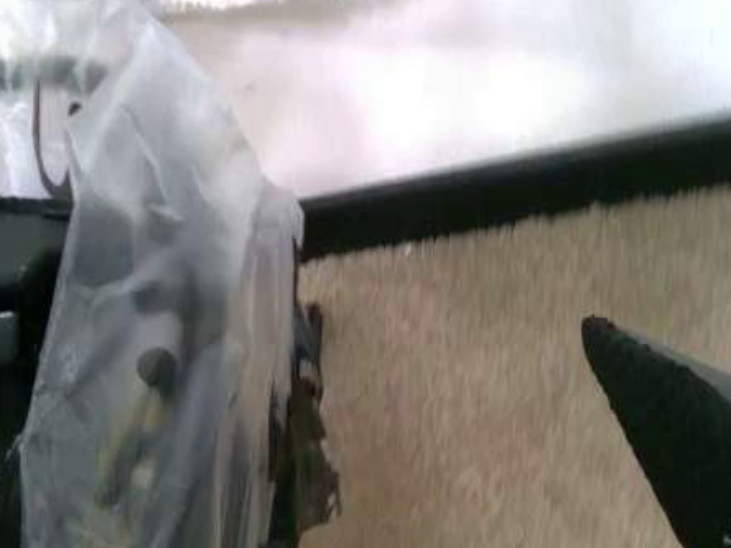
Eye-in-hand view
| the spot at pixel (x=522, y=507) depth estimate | 35.0 centimeters |
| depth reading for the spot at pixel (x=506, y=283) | 44.1 centimeters |
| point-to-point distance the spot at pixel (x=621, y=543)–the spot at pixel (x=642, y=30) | 25.1 centimeters |
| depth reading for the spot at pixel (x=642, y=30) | 38.9 centimeters |
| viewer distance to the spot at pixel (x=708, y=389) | 9.1 centimeters |
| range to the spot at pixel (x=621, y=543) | 33.1 centimeters |
